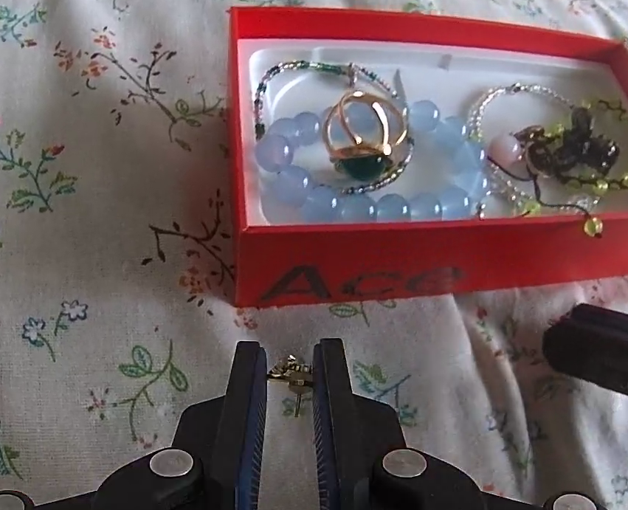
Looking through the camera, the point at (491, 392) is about 19.2 cm away.
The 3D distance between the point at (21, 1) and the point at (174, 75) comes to 10.0 cm.
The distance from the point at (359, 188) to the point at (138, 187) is 8.3 cm.
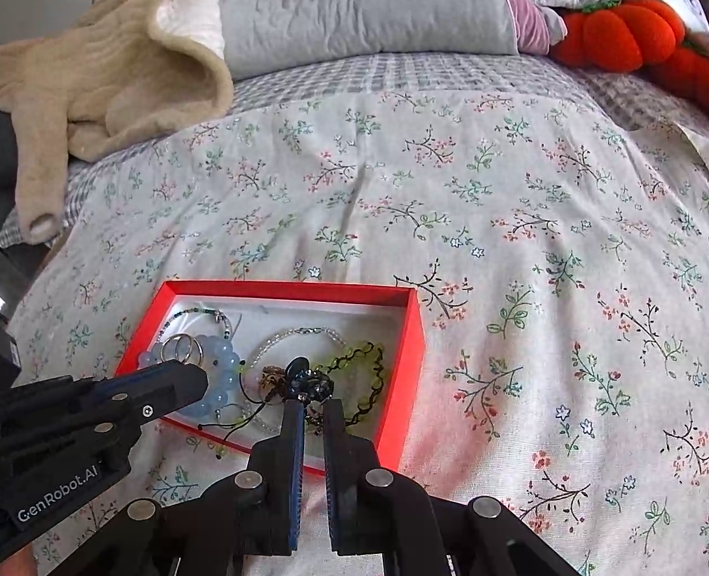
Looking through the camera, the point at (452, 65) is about 47.9 cm away.
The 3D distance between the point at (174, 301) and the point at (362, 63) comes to 55.5 cm.
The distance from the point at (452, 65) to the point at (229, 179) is 40.5 cm.
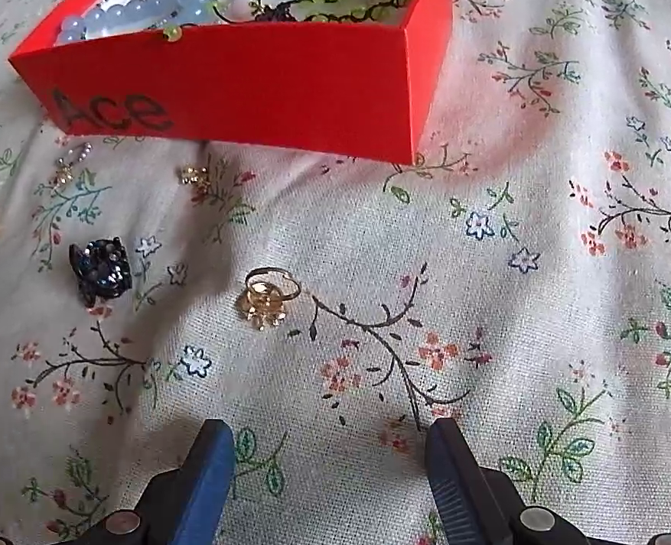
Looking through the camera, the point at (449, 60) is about 19.2 cm away.
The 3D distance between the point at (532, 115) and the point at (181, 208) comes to 14.2 cm.
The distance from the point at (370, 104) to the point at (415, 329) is 7.1 cm.
